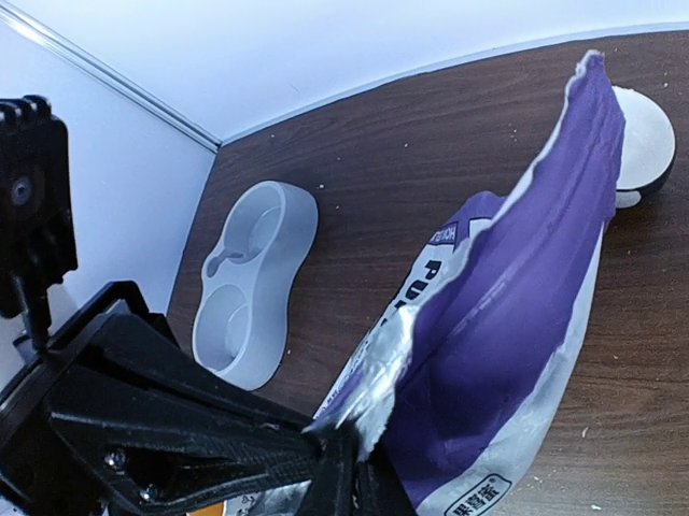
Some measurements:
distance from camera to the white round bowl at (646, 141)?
Around 24.1 cm
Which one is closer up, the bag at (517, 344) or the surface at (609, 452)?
The bag at (517, 344)
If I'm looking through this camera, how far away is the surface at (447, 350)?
Around 9.2 cm
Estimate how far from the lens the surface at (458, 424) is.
Around 9.3 cm
